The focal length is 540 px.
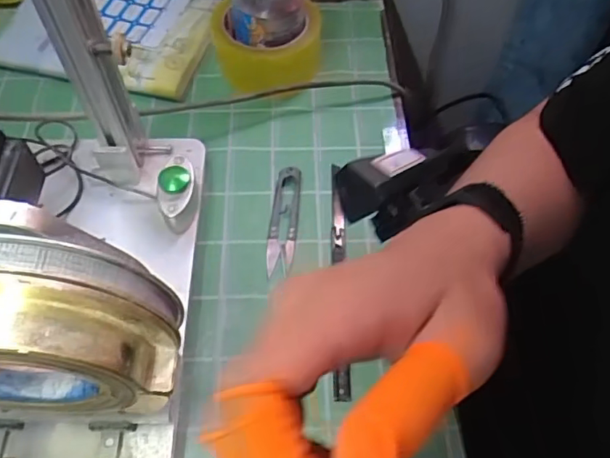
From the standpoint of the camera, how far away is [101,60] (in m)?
0.346

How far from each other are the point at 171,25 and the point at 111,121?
7.73 inches

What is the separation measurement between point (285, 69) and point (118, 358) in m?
0.339

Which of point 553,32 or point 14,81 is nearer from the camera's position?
point 14,81

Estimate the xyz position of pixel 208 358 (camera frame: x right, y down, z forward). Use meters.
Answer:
(-0.069, 0.092, 0.384)

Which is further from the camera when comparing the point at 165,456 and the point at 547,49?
the point at 547,49

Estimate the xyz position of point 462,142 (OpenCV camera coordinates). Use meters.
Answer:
(0.152, -0.084, 0.531)

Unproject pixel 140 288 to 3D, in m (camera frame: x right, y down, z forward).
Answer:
(-0.067, 0.024, 0.220)

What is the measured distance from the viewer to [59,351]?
0.196m

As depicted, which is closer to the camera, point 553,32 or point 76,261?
point 76,261

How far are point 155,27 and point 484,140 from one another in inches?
13.44

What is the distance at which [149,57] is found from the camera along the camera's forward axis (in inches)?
20.35

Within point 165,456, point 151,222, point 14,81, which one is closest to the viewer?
point 165,456

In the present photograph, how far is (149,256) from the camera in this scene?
41.3 centimetres

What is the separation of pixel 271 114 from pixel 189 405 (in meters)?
0.265

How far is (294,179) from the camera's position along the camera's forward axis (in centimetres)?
45.5

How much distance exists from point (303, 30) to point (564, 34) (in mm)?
305

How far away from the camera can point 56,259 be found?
7.93 inches

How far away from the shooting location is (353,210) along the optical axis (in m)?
0.303

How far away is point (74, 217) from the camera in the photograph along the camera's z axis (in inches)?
16.53

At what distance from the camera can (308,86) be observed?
1.605ft

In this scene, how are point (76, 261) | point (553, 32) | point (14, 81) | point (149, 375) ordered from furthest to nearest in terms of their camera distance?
point (553, 32)
point (14, 81)
point (149, 375)
point (76, 261)

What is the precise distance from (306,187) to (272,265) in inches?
3.09
